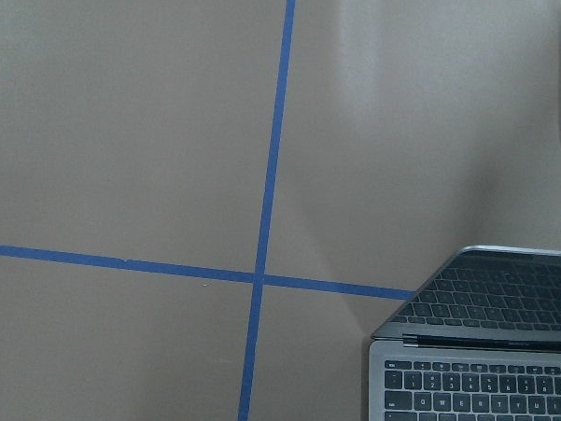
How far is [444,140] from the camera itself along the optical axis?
1.561 feet

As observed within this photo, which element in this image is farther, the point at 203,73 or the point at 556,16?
the point at 556,16

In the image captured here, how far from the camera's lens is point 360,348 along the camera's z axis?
0.427m

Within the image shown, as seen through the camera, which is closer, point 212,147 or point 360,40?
point 212,147

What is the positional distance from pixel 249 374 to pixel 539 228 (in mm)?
341

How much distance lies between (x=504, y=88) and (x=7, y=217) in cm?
54.9

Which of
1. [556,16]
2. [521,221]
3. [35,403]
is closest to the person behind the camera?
[35,403]

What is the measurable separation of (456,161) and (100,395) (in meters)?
0.431

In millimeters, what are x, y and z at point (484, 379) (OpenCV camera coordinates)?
(201, 166, 423)

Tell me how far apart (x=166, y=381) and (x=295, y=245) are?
0.180 meters

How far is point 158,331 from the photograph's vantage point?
417 millimetres

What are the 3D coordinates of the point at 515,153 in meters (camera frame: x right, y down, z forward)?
(0.260, -0.063, 0.479)

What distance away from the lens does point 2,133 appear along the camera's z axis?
0.444 meters

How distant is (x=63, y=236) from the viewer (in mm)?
429

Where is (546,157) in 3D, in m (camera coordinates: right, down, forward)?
(0.295, -0.059, 0.480)

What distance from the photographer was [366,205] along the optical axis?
45.6 centimetres

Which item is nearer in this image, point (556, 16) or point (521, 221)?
point (521, 221)

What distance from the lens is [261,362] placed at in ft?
1.371

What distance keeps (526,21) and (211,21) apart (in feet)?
1.212

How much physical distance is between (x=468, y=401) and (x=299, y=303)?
0.188 metres

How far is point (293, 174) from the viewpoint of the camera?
1.499ft

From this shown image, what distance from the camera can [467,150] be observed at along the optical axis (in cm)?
47.5

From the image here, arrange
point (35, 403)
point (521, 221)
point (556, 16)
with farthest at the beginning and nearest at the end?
1. point (556, 16)
2. point (521, 221)
3. point (35, 403)
